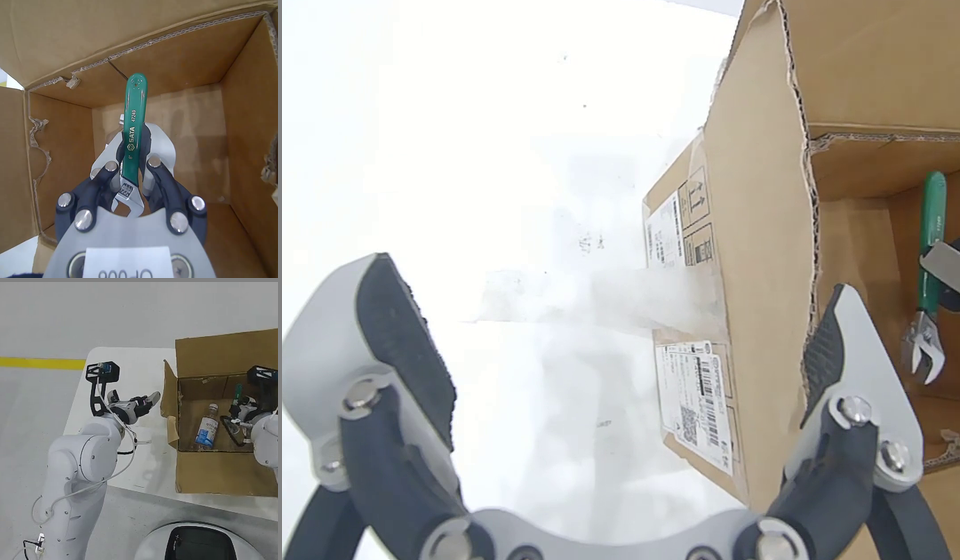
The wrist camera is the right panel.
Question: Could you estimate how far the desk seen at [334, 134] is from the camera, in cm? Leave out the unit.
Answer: 36.1

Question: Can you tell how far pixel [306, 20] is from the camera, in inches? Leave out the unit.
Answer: 14.4

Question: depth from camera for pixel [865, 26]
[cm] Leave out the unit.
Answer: 23.4

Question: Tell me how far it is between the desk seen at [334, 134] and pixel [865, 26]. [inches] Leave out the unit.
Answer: 16.4

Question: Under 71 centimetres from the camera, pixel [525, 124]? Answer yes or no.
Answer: Yes

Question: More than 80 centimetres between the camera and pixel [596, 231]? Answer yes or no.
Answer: No

